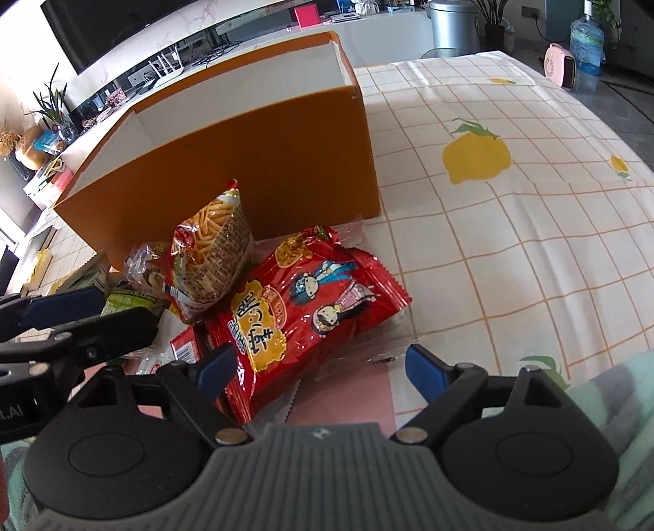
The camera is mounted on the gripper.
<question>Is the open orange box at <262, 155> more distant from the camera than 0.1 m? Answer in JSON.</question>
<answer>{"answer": true}</answer>
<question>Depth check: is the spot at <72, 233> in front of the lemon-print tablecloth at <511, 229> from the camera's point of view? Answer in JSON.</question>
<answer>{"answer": false}</answer>
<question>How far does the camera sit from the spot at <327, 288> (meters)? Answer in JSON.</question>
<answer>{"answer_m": 0.169}</answer>
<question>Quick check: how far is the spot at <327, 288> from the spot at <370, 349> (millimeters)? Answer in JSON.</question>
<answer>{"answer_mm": 54}</answer>
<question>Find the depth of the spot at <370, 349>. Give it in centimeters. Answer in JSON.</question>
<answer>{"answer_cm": 19.2}</answer>
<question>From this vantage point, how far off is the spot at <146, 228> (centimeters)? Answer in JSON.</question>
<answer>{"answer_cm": 24.1}</answer>
